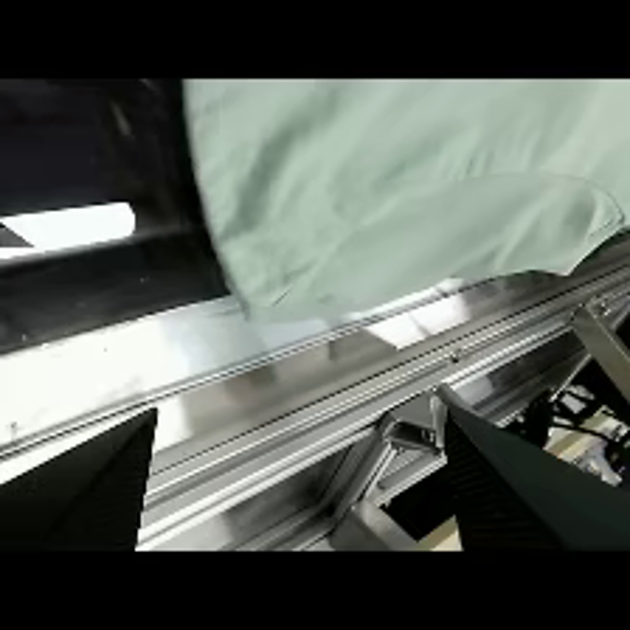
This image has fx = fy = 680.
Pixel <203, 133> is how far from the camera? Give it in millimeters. 175 millimeters
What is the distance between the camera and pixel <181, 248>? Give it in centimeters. 20.4 centimeters
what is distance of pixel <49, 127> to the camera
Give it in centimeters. 15.4 centimeters
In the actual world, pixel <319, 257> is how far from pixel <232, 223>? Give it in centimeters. 5.1 centimeters
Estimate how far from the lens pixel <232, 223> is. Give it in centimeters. 20.6 centimeters
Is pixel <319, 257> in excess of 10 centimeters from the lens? Yes
